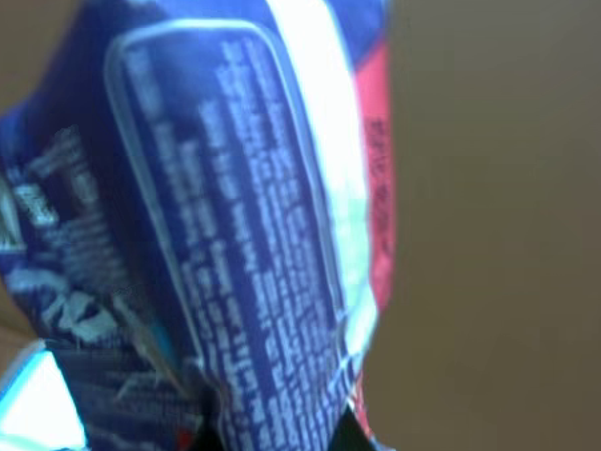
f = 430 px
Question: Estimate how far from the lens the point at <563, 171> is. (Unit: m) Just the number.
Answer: 0.353

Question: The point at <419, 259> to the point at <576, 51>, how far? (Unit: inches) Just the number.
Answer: 8.0

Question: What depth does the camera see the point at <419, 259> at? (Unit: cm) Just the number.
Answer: 41.1

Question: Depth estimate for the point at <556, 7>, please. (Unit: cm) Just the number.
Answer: 29.9

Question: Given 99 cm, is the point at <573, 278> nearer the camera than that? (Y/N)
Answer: Y

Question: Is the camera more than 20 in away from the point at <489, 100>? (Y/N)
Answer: N

